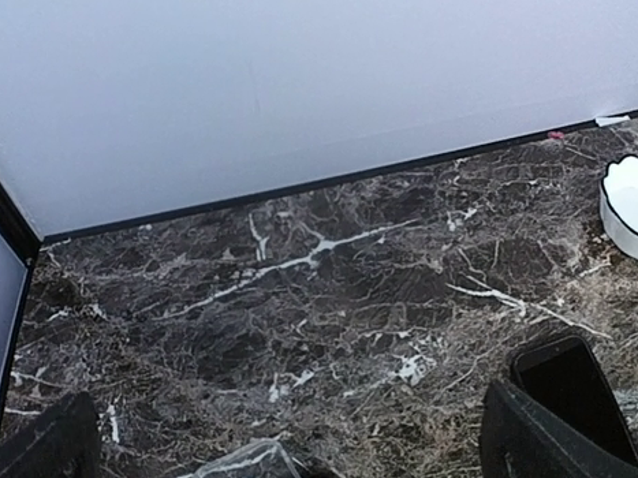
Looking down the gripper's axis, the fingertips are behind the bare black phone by 0.164 m.
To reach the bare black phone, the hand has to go right.
